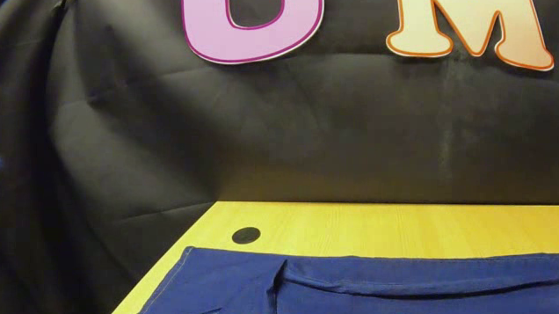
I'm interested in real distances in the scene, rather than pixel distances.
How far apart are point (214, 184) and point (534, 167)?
2.328 feet

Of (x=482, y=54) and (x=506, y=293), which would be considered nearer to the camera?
(x=506, y=293)

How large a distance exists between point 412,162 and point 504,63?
0.289 m

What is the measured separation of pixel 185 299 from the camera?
0.338 m

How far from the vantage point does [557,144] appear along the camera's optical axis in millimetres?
365

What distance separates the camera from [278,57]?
47.6 cm

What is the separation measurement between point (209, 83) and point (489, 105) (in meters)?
0.521

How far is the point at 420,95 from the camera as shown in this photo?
0.436 meters

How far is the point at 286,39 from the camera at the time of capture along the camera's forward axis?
0.457m

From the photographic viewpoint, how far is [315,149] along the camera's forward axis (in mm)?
532

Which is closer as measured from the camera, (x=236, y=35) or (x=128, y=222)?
(x=236, y=35)

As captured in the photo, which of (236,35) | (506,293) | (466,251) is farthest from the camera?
(236,35)

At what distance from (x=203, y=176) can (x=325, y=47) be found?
1.320 ft

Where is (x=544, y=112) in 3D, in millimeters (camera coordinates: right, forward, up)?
(492, 358, 139)

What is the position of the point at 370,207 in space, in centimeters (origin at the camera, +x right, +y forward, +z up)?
(18.3, 53.5, -11.2)

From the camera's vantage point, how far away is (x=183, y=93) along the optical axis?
0.551m

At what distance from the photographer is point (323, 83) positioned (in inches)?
18.77

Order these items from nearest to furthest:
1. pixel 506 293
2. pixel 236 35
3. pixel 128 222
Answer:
pixel 506 293 → pixel 236 35 → pixel 128 222

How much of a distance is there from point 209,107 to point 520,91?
0.597 metres

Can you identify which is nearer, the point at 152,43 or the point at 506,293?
the point at 506,293

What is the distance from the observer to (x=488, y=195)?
0.459 m

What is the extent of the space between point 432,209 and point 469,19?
0.426 metres

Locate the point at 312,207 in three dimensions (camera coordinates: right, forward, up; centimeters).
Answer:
(6.8, 56.9, -11.7)
